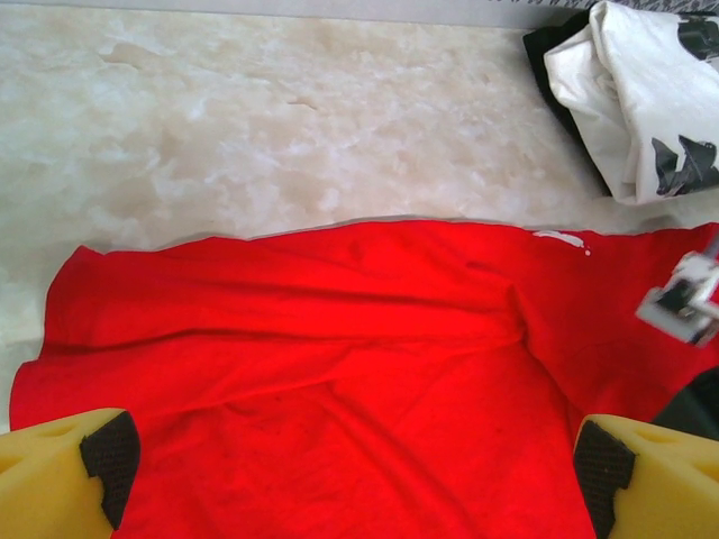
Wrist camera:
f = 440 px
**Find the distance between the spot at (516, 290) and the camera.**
Approx. 38.2 cm

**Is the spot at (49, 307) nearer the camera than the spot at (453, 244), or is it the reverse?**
The spot at (49, 307)

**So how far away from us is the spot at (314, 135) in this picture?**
Approx. 40.2 cm

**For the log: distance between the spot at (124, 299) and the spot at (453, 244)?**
Approx. 26.2 cm

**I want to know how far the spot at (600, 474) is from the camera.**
Approx. 8.6 cm

